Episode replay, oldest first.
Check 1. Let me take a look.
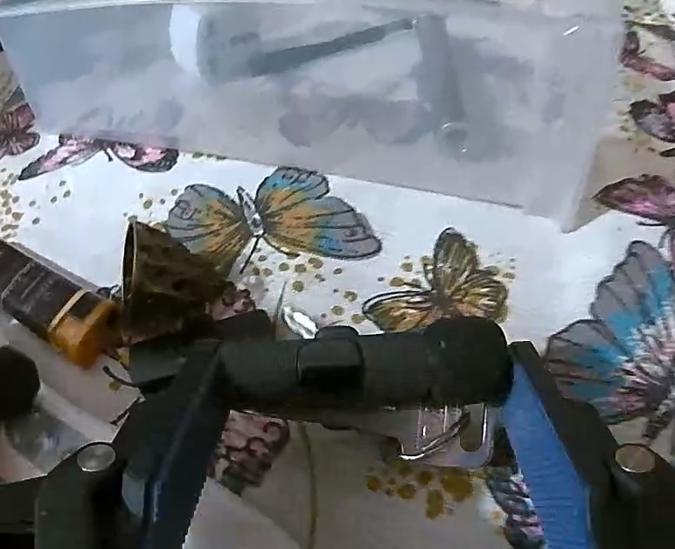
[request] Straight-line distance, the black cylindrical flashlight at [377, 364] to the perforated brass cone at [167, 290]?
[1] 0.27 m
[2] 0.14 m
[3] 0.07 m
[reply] 3
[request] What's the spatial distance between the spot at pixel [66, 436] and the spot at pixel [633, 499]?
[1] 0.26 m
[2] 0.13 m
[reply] 2
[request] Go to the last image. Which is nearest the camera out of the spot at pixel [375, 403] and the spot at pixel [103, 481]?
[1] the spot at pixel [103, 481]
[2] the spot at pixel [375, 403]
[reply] 1
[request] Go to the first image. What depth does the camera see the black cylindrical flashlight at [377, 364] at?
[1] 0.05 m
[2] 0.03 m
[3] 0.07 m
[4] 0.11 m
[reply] 4
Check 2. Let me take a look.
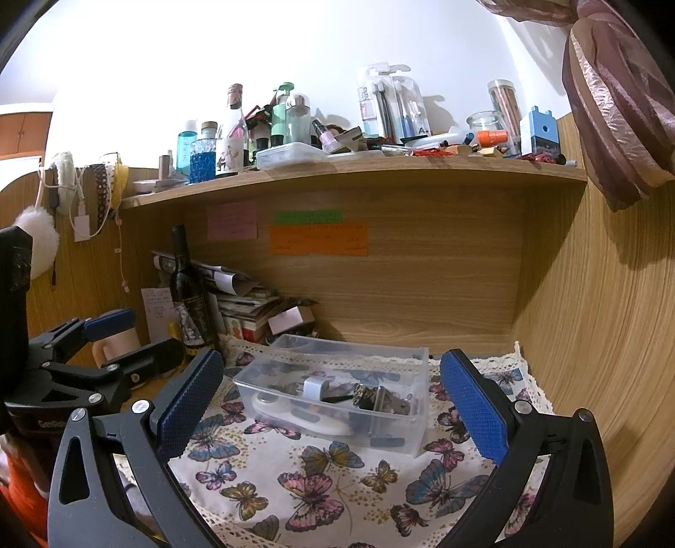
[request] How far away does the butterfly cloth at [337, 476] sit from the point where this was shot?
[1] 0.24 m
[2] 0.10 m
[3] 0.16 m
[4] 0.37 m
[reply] 1
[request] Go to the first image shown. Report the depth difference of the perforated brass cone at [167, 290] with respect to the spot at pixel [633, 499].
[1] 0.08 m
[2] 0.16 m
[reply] 1
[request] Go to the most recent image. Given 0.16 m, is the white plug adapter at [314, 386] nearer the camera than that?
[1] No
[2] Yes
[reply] 1
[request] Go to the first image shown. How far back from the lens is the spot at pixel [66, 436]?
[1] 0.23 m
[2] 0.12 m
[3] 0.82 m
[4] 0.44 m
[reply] 2
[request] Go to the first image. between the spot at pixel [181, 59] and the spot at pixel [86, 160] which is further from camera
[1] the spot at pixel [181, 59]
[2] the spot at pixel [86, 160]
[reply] 2
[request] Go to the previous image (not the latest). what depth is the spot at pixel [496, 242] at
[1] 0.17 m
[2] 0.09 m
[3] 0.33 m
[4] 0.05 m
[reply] 1
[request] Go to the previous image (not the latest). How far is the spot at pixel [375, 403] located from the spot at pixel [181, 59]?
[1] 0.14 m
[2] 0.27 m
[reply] 1
